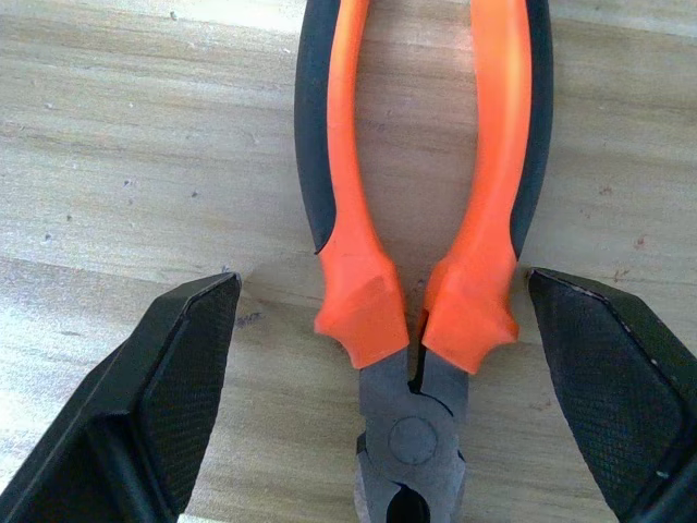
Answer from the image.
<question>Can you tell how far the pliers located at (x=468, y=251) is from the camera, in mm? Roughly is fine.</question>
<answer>89 mm</answer>
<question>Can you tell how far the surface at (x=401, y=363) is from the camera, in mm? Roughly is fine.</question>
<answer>91 mm</answer>
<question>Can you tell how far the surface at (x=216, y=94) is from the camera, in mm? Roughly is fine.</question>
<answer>107 mm</answer>
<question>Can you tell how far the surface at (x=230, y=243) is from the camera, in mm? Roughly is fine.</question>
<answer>108 mm</answer>
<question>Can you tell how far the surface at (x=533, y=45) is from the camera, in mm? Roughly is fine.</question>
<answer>90 mm</answer>
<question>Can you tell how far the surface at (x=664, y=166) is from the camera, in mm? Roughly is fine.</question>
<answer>105 mm</answer>
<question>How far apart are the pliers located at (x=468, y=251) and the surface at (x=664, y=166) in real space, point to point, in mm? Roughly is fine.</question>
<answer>60 mm</answer>
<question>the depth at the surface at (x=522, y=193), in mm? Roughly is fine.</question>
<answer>90 mm</answer>
